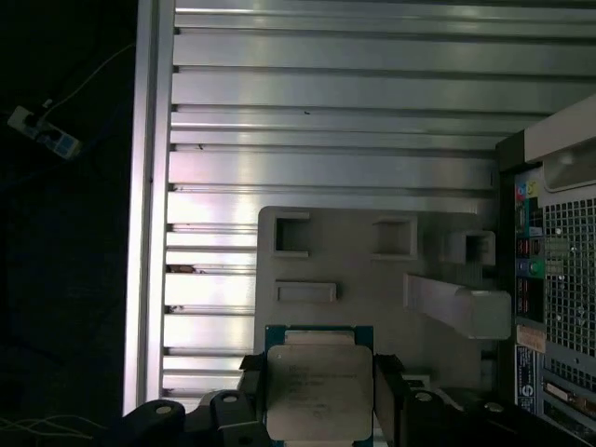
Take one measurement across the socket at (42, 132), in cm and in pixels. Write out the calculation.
True span ≈ 23.5 cm
Edges: (12, 114), (77, 153)
Apparent span = √((77 − 12)² + (153 − 114)²) = 76 px
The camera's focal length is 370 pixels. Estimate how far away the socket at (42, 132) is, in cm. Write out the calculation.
Depth = focal length × true span / apparent span = 370 × 23.5 / 76 = 114.4 cm
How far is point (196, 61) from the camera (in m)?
0.36
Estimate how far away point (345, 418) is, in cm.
14.2
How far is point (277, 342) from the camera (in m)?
0.15
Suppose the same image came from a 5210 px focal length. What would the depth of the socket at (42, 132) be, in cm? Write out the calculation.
Depth = focal length × true span / apparent span = 5210 × 23.5 / 76 = 1611.0 cm
